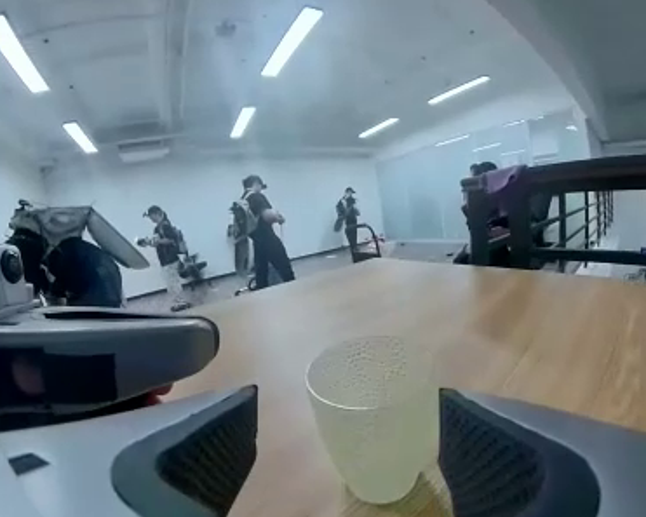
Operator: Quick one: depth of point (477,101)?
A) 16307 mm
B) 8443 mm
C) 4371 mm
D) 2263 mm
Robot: C
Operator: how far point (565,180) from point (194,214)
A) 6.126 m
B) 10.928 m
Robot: A
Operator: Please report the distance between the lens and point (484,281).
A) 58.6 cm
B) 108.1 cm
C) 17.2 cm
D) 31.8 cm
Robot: A
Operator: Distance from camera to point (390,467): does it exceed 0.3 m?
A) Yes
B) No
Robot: B
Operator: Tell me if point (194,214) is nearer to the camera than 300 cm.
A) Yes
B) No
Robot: B
